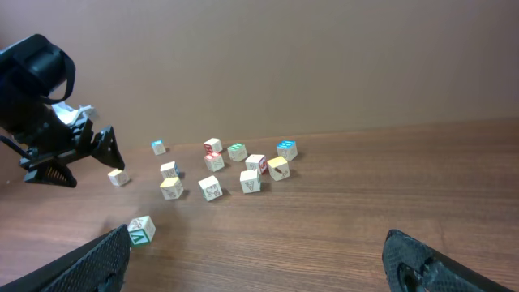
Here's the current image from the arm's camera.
Is the gap between the fingertips and the small wooden cube seen at column 278, row 163 smaller than 22 inches? Yes.
